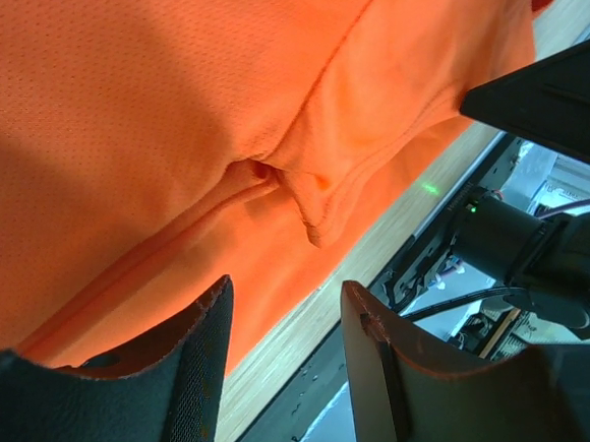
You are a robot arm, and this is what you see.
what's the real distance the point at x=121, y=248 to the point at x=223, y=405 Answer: Roughly 15.9 cm.
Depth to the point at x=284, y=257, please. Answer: Roughly 18.4 cm.
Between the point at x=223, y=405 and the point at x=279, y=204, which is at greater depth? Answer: The point at x=223, y=405.
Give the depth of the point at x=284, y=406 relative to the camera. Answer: Roughly 30.2 cm.
